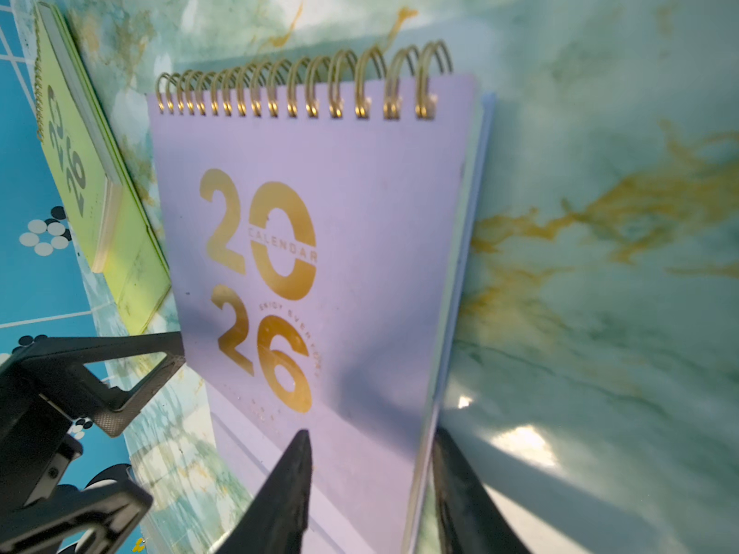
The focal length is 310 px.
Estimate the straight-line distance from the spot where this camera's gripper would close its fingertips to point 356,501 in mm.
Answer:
33

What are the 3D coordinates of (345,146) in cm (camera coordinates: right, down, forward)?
(-0.6, -3.1, 7.8)

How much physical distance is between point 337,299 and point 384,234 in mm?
26

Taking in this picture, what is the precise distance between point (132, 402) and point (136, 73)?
182 millimetres

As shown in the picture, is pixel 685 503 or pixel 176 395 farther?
pixel 176 395

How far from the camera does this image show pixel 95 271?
0.960 feet

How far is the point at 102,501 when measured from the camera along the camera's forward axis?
0.109 meters

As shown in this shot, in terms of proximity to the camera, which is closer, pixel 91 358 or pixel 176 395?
pixel 91 358

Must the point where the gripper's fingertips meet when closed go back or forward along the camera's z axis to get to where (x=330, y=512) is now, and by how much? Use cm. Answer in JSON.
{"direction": "forward", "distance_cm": 3.2}

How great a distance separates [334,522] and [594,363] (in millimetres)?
118

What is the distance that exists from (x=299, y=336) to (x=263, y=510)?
5.1 centimetres

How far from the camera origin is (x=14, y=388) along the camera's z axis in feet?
0.528

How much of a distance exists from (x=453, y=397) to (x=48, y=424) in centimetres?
22.8

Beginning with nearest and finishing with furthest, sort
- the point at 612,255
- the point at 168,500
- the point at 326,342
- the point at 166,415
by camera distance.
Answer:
the point at 612,255 → the point at 326,342 → the point at 166,415 → the point at 168,500

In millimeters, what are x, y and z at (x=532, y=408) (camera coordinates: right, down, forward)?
(41, 31, 79)

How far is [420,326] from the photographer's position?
0.257 feet

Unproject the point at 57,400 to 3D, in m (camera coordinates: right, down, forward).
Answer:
(-0.183, 0.067, 0.179)

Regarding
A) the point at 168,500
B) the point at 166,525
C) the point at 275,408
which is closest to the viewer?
the point at 275,408

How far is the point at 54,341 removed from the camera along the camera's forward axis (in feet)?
0.579

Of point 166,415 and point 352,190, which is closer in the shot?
point 352,190

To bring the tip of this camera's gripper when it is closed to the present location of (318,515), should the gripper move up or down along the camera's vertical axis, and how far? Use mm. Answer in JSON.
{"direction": "down", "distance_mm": 49}

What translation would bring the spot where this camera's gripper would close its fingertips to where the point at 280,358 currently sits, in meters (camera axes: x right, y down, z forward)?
(-0.033, -0.020, 0.024)

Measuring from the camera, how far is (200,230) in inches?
5.25

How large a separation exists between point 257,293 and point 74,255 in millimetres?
490

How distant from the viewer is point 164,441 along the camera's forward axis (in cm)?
32.0

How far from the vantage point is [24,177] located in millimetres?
378

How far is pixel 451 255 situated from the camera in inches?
2.79
